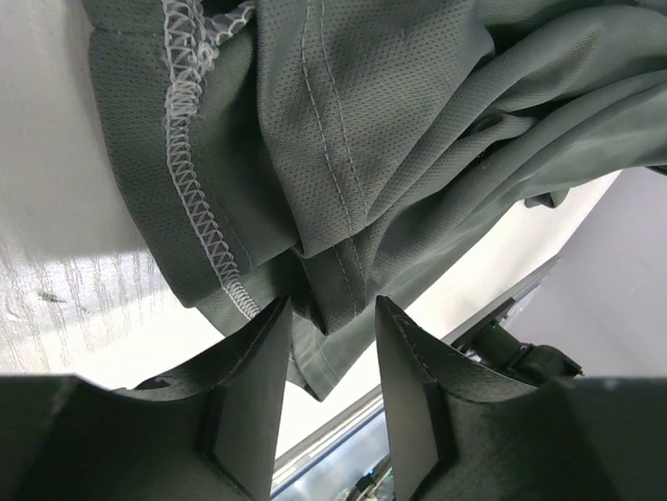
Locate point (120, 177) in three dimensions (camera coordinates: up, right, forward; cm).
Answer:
(1.8, -4.9, 9.2)

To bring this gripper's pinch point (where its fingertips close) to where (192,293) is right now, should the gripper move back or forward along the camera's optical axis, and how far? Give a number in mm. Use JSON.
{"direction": "back", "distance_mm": 37}

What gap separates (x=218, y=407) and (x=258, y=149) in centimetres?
7.2

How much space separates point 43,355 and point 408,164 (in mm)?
122

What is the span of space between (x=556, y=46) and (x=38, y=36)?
0.168 m

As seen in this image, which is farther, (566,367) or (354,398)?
(566,367)

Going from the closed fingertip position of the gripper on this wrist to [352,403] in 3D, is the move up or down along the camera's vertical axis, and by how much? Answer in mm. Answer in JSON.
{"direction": "down", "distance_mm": 132}

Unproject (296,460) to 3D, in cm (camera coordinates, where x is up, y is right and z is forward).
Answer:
(-19.7, -3.8, 39.4)

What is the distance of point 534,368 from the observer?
1.964 ft

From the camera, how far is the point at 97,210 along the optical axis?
0.100 meters

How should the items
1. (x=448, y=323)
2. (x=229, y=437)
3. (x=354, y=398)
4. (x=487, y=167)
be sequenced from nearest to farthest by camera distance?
(x=229, y=437) → (x=487, y=167) → (x=354, y=398) → (x=448, y=323)

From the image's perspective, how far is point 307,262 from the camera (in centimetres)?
13.9

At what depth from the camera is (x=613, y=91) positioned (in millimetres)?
218

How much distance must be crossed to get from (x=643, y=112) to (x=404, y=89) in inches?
9.35

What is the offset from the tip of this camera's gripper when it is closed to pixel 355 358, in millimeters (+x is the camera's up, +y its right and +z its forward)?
(-52, 16, 132)

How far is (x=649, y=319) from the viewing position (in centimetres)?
76.8

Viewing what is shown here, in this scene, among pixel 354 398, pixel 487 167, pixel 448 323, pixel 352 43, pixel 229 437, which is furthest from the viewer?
pixel 448 323

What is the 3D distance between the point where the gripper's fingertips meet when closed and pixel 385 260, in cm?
2.9

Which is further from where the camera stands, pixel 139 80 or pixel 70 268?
pixel 70 268

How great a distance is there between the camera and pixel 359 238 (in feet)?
0.454

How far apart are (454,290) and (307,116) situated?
0.342m

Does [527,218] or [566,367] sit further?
[566,367]

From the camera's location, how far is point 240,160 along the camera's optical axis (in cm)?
10.9

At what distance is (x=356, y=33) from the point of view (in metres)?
0.099

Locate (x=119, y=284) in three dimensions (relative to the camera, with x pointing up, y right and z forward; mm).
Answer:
(-8, -63, 119)

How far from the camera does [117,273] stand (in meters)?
0.116

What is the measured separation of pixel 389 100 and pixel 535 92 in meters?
0.099
